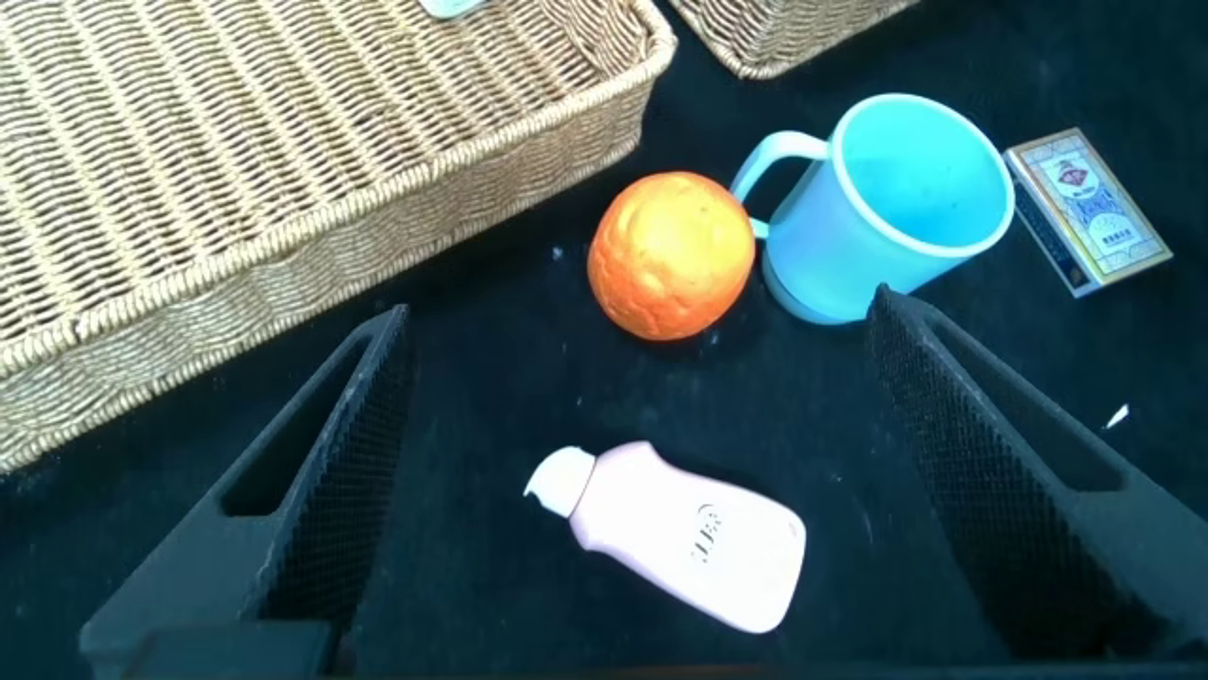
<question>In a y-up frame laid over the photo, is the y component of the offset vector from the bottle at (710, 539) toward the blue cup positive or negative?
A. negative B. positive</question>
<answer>B.</answer>
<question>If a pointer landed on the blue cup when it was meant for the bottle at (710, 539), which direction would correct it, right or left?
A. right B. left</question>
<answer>B.</answer>
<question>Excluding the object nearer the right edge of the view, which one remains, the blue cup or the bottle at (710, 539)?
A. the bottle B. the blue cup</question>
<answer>A.</answer>
